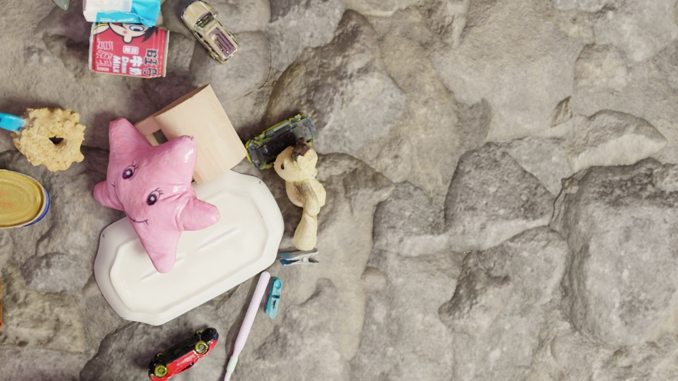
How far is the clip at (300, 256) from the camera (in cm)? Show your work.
Opposite edges: (277, 257), (318, 253)
Actual size ≈ 5.8 cm
Size in the image = √((318 − 277)² + (257 − 253)²) = 41 px
Focal length ≈ 620 px
Depth = focal length × actual size ÷ size in the image = 620 × 5.8 ÷ 41 = 87.7 cm
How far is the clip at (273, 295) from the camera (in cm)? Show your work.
Opposite edges: (278, 277), (269, 317)
Actual size ≈ 5.8 cm
Size in the image = √((278 − 269)² + (317 − 277)²) = 41 px
Depth = focal length × actual size ÷ size in the image = 620 × 5.8 ÷ 41 = 87.7 cm
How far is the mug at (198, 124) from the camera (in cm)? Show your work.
Opposite edges: (172, 102), (215, 178)
Actual size ≈ 11.4 cm
Size in the image = √((215 − 172)² + (178 − 102)²) = 87 px
Depth = focal length × actual size ÷ size in the image = 620 × 11.4 ÷ 87 = 81.2 cm
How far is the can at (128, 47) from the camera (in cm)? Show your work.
Opposite edges: (89, 50), (168, 50)
Actual size ≈ 9.9 cm
Size in the image = 168 − 89 = 79 px
Depth = focal length × actual size ÷ size in the image = 620 × 9.9 ÷ 79 = 77.7 cm
